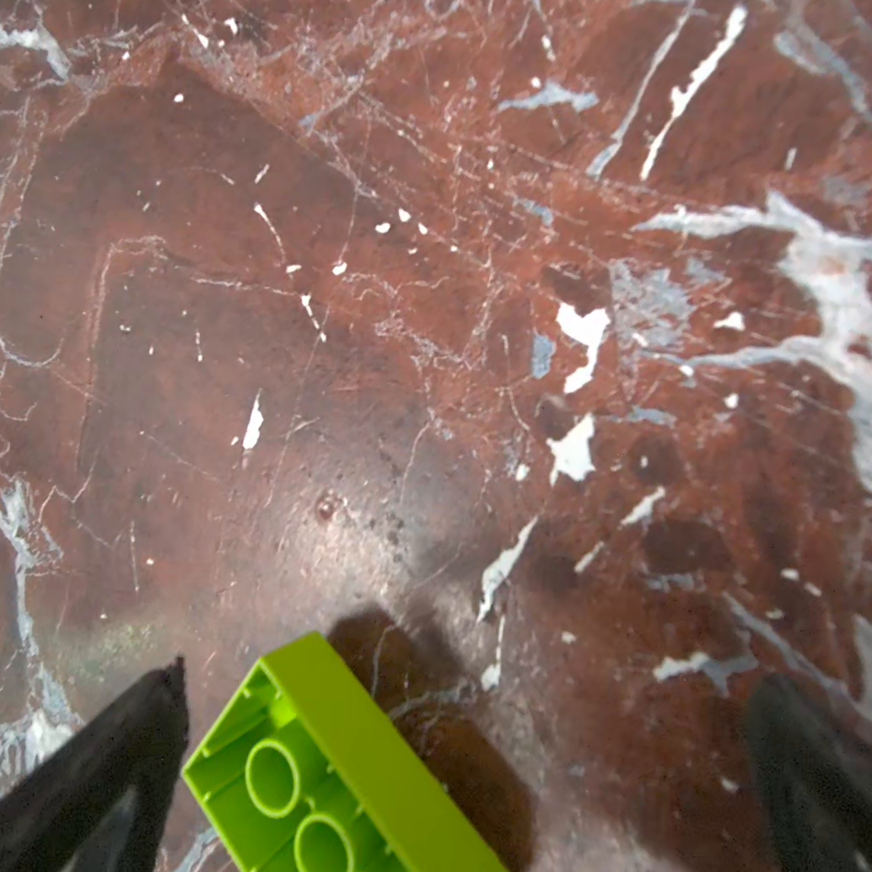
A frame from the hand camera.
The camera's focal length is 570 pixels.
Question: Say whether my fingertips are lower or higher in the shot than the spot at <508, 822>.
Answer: higher

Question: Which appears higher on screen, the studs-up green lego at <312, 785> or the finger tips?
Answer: the finger tips

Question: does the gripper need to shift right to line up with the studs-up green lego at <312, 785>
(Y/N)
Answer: N

